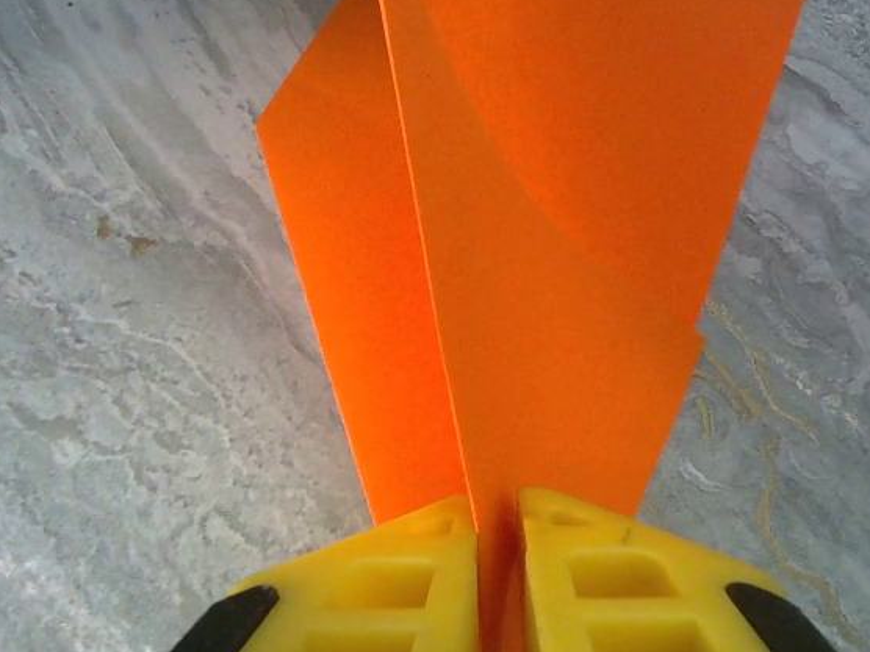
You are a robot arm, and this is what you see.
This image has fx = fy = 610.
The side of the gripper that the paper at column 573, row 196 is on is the right.
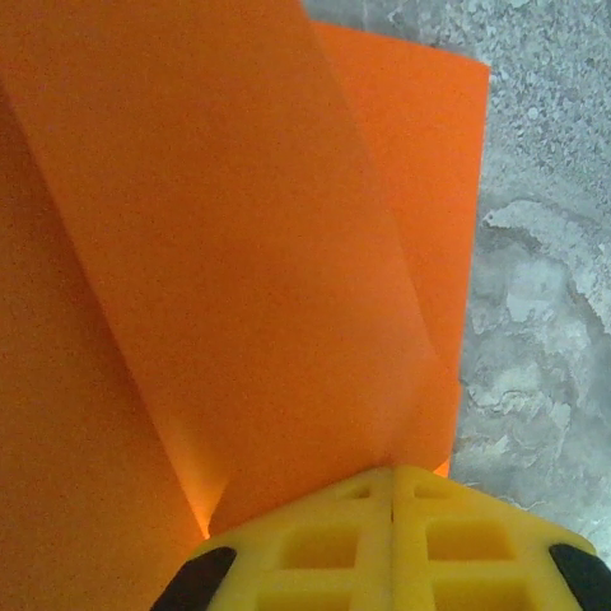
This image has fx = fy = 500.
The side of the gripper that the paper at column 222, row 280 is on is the left.
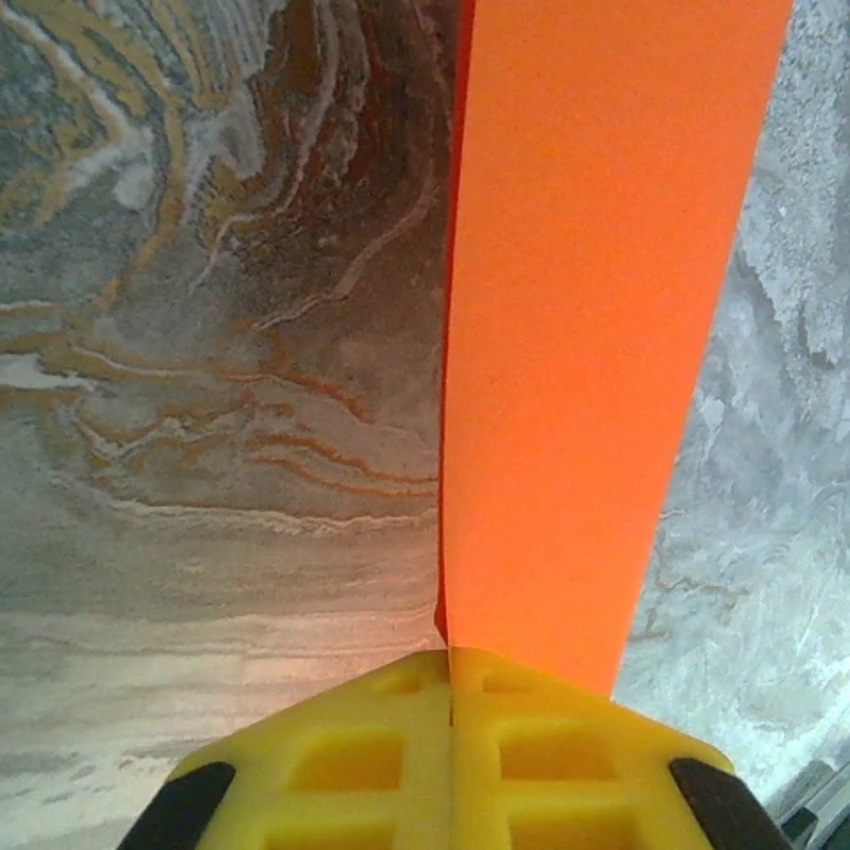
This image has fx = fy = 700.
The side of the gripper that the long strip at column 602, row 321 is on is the right.
